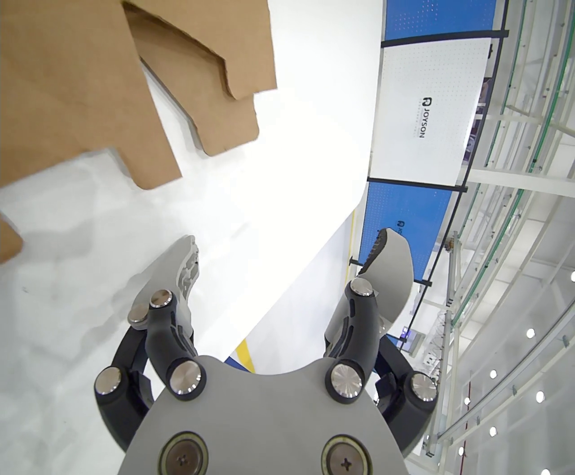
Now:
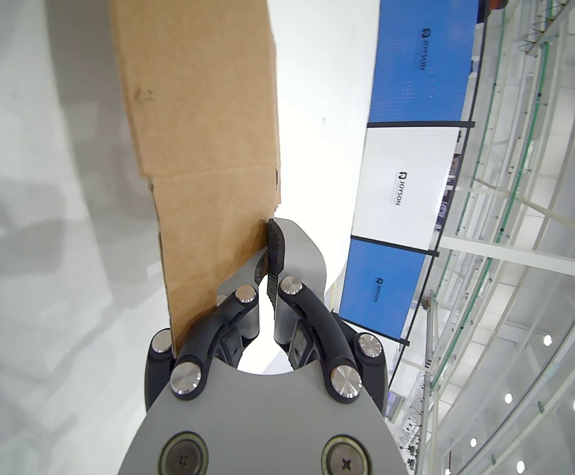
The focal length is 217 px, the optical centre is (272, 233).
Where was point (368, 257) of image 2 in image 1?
[388, 200]
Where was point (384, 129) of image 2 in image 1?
[402, 47]
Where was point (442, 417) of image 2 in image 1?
[462, 351]
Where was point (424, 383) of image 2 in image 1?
[445, 320]
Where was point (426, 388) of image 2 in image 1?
[446, 326]
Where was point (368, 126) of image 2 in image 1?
[383, 45]
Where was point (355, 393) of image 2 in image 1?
on the gripper
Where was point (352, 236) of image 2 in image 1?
[369, 179]
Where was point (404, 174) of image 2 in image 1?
[428, 100]
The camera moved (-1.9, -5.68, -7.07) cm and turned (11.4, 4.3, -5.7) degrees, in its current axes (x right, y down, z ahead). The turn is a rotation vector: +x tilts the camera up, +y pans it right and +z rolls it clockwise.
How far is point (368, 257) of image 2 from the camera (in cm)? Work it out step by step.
In image 1: (388, 200)
Lens distortion: small
Without the rotation = (388, 200) rotated by (-11.4, -4.3, 5.7) degrees = (368, 254)
Shift in y = 254 - 257 = -3 px, too small to triangulate
Depth ≈ 304.8 cm
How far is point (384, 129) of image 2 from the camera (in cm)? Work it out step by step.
In image 1: (402, 47)
Lens distortion: too large to triangulate
Depth ≈ 245.8 cm
